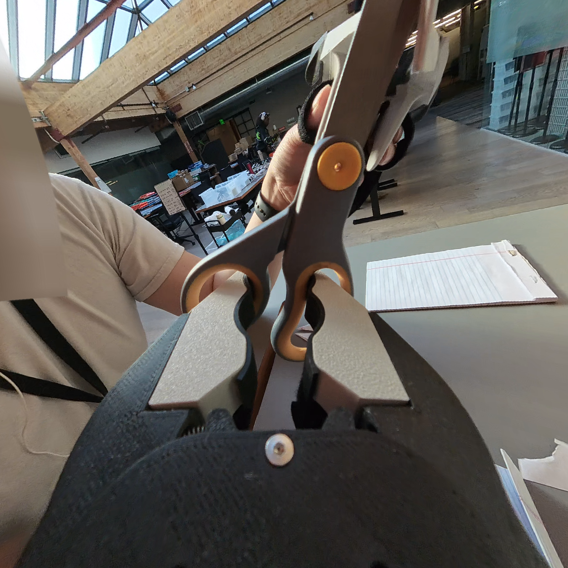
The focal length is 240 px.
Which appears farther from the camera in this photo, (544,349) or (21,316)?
(21,316)

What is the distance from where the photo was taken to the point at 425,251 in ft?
1.34

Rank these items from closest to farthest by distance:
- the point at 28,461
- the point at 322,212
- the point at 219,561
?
the point at 219,561
the point at 322,212
the point at 28,461

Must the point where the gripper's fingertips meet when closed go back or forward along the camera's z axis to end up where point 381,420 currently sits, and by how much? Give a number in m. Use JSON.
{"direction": "back", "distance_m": 0.094}

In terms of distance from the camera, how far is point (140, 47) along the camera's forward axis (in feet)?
14.36

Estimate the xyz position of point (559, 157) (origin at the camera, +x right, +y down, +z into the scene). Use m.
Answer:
(2.888, -1.327, 2.494)

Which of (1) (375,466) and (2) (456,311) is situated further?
(2) (456,311)

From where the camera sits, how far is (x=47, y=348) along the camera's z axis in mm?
277

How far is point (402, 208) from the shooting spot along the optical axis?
2.81 meters

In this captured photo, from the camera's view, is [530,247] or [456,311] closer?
[456,311]

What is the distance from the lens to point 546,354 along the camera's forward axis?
0.23m

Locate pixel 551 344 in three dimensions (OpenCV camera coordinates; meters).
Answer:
(0.260, 0.059, 0.232)

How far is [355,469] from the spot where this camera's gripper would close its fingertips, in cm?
11.8

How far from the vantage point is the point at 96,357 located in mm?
316

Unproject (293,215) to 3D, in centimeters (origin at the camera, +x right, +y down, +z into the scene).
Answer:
(0.4, -3.1, 10.8)

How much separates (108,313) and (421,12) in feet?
1.31

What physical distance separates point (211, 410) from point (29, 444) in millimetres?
336

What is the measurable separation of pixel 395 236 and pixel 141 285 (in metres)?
2.49

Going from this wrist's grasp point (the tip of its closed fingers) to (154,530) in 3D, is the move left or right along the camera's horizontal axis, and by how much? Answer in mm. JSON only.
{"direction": "left", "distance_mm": 20}

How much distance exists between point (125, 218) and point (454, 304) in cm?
45.8

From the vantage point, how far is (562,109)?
2721 mm

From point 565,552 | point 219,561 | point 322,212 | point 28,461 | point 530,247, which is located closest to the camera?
point 219,561

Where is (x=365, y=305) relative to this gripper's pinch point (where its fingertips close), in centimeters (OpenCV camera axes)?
(12.4, 4.6, 20.6)

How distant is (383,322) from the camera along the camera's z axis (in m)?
0.09

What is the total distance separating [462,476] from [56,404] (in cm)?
38.5

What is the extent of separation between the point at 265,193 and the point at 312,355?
236mm

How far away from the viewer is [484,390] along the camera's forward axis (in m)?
0.22
